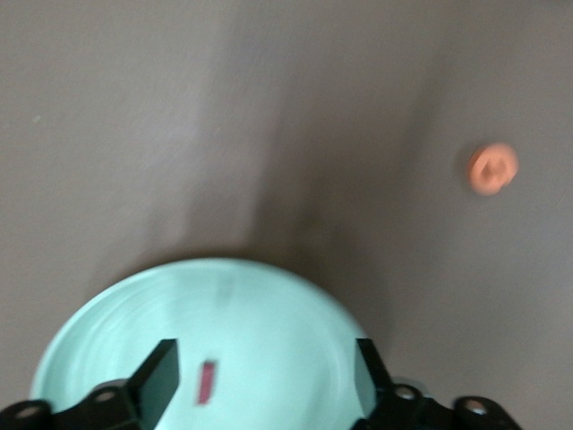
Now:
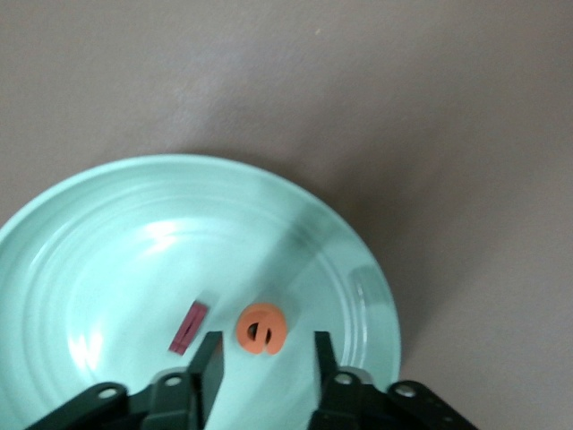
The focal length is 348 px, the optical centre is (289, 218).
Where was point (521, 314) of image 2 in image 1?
[471, 281]
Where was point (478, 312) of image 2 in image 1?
[434, 292]
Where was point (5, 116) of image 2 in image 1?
[15, 279]
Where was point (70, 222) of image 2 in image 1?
[88, 340]
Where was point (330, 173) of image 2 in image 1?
[269, 231]
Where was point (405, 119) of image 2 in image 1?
[312, 169]
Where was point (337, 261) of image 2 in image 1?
[297, 298]
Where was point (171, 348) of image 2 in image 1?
[198, 403]
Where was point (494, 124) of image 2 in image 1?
[386, 145]
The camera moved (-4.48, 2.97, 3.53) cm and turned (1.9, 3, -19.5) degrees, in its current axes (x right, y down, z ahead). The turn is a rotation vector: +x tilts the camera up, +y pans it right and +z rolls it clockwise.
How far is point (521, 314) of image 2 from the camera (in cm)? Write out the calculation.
In image 1: (471, 281)
Lens distortion: small
Without the rotation = (471, 281) rotated by (-1.9, -3, 19.5) degrees = (418, 345)
Disparity in x = 418 − 521 = -103 px
Pixels from centre = 418 − 289 = 129 px
Depth = (focal length × move right − pixels from centre × move ahead) / disparity = (348 × (-4.48) − 129 × 3.53) / (-103) = (-1559.04 − 455.37) / (-103) = -2014.41 / (-103) = 19.6 cm
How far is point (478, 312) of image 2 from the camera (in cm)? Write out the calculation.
In image 1: (434, 292)
Lens distortion: small
Without the rotation = (434, 292) rotated by (-1.9, -3, 19.5) degrees = (380, 343)
Disparity in x = 380 − 478 = -98 px
Pixels from centre = 380 − 289 = 91 px
Depth = (focal length × move right − pixels from centre × move ahead) / disparity = (348 × (-4.48) − 91 × 3.53) / (-98) = (-1559.04 − 321.23) / (-98) = -1880.27 / (-98) = 19.2 cm
